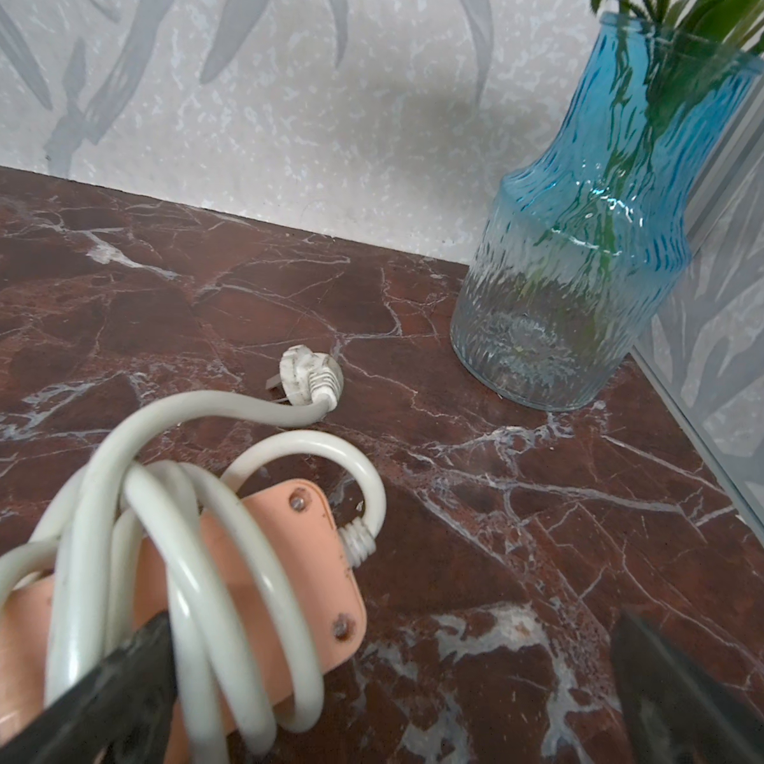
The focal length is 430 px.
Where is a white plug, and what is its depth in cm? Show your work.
Pixel: (307, 381)
Edge pixels: (279, 373), (343, 380)
Size in pixels = sqrt((343 - 279)^2 + (380 - 373)^2) = 64 px
Actual size ≈ 3.3 cm
Depth = focal length * actual size / size in pixels = 430 * 3.3 / 64 = 22.2 cm
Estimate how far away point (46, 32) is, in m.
0.345
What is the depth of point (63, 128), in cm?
38.4
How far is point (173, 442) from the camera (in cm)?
21.5
